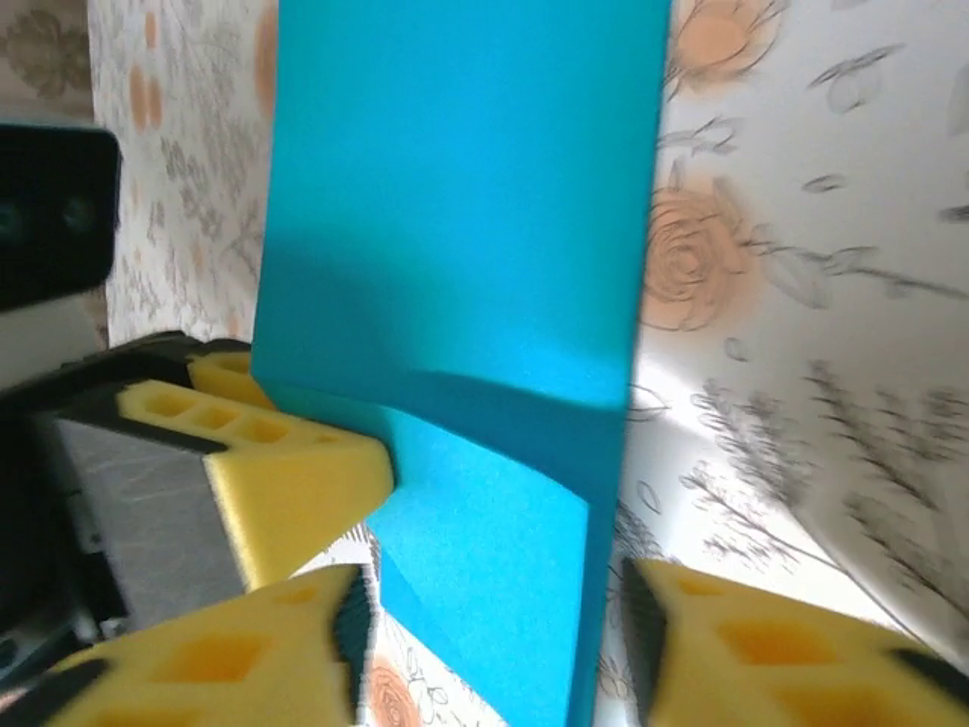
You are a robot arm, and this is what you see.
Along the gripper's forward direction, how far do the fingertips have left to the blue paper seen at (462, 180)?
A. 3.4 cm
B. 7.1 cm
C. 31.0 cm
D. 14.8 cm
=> B. 7.1 cm
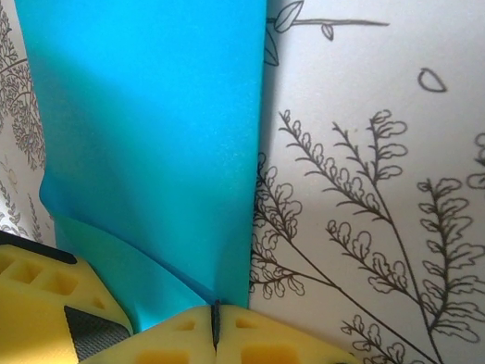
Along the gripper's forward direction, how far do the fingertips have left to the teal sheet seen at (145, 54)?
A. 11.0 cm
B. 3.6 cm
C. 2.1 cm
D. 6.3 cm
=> C. 2.1 cm
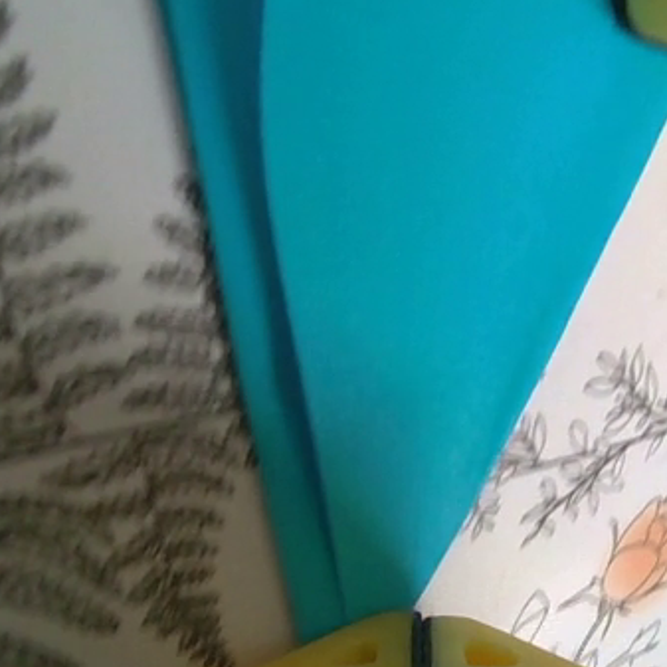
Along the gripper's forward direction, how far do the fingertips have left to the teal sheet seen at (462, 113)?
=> 1.6 cm
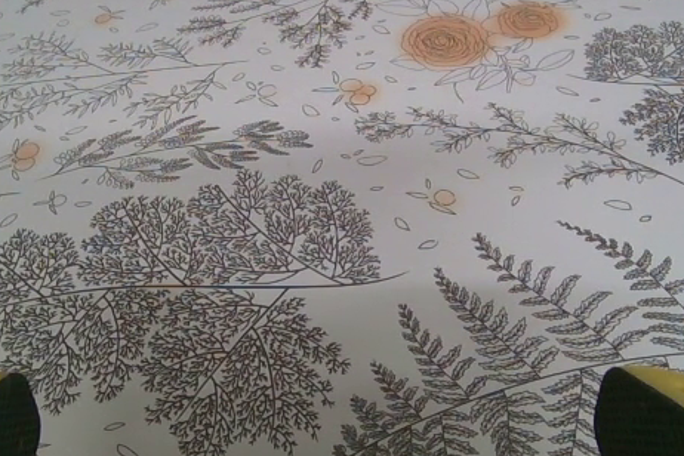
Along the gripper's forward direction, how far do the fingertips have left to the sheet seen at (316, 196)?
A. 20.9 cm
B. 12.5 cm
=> B. 12.5 cm
